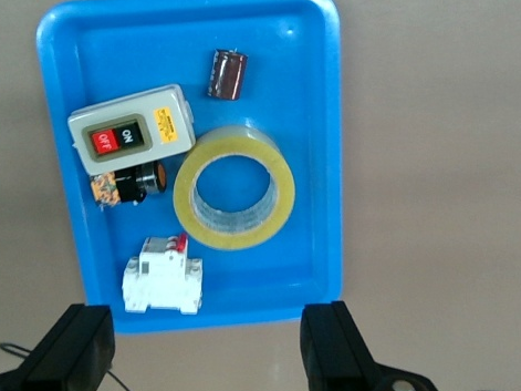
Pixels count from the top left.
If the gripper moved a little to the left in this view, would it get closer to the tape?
no

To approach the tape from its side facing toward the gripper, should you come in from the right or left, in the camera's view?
left

